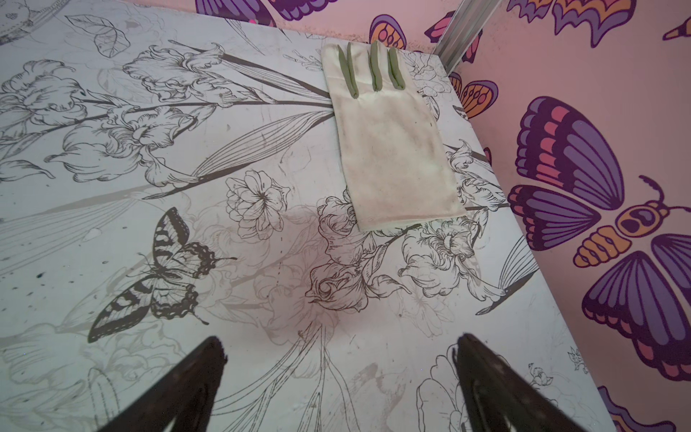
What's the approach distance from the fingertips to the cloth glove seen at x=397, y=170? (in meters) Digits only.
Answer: 0.200
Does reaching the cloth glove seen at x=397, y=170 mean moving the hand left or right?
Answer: right
